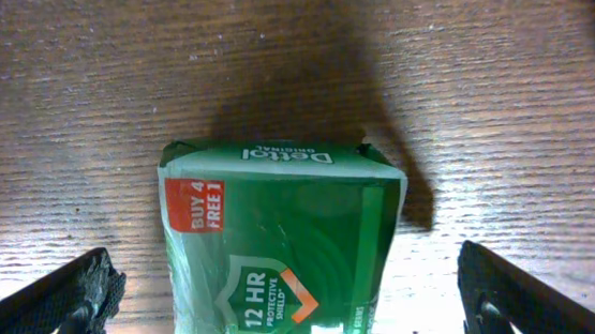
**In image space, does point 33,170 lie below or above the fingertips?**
above

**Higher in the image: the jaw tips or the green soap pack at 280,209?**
the green soap pack at 280,209

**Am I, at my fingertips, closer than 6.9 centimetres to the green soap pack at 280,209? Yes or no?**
yes

